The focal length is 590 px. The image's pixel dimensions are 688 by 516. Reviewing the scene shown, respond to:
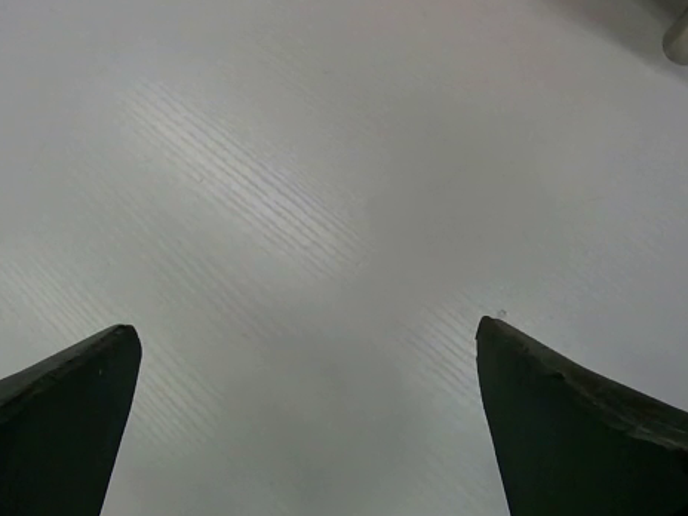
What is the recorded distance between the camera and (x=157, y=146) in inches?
13.18

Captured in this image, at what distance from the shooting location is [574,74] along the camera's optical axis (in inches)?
12.95

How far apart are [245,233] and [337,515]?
6.08 inches

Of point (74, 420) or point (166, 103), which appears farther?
point (166, 103)

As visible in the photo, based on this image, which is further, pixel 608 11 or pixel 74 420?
pixel 608 11

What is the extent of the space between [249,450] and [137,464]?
0.199 feet

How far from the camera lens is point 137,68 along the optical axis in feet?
1.130

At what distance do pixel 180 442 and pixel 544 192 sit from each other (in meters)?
0.235

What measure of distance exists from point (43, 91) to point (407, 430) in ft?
0.945

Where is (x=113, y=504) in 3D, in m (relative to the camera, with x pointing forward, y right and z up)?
(0.300, -0.121, -0.129)

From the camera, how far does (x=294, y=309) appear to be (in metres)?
0.313

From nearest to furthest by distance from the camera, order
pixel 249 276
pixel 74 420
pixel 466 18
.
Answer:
pixel 74 420
pixel 249 276
pixel 466 18

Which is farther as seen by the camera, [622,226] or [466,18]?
[466,18]

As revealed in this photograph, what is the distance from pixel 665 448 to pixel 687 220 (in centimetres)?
28.3

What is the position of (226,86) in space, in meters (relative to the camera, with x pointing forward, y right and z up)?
(0.339, -0.069, 0.100)

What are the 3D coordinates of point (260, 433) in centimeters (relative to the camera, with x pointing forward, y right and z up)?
(30.3, -4.4, -9.1)

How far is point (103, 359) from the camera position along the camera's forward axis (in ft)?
0.409

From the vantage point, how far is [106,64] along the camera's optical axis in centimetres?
34.6

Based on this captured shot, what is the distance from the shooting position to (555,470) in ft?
0.326

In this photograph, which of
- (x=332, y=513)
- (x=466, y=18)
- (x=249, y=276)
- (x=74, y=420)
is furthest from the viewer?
(x=466, y=18)

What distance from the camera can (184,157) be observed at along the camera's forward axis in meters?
0.333

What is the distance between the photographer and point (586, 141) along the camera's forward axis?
0.322m

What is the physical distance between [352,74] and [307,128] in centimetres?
4.1
